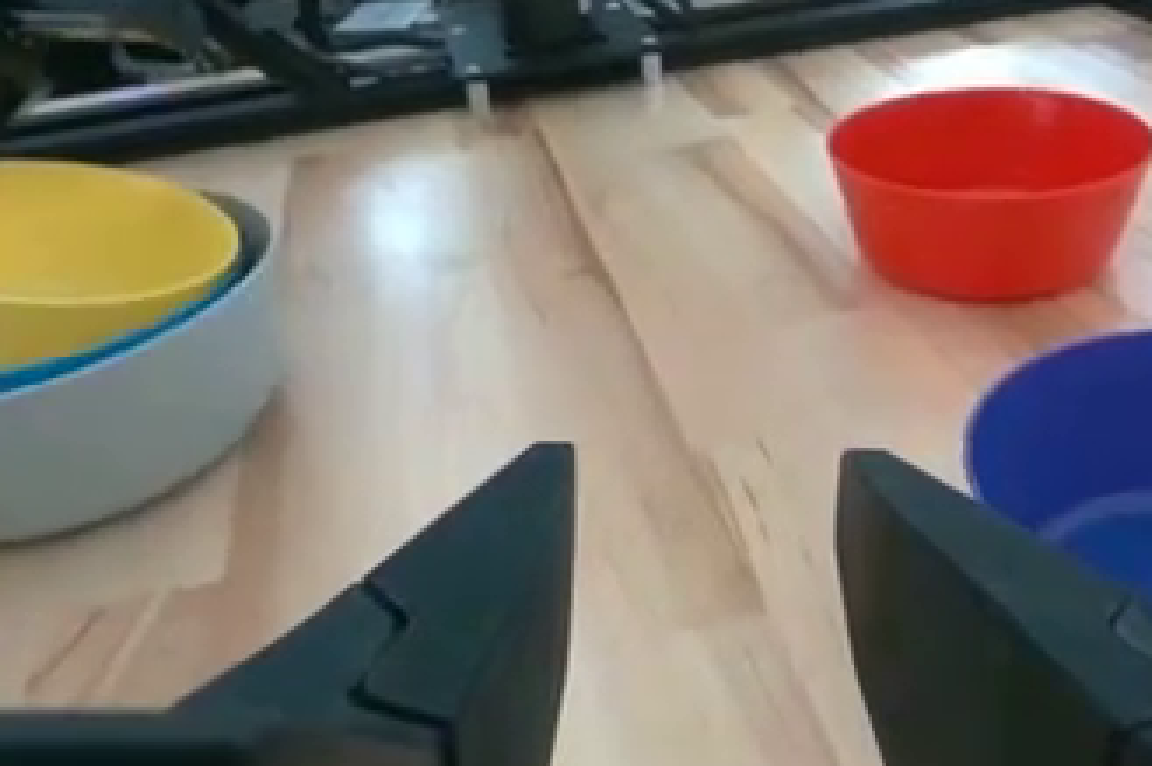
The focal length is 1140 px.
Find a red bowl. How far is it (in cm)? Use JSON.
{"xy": [947, 152], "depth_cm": 50.1}
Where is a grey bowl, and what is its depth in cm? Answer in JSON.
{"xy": [5, 466], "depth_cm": 31.6}
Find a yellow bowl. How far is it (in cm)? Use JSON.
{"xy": [75, 250], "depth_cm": 41.3}
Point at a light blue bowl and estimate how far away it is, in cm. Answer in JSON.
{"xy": [12, 376], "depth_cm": 33.5}
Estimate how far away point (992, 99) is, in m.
0.494
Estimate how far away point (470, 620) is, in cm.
6.9
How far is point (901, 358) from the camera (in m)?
0.400
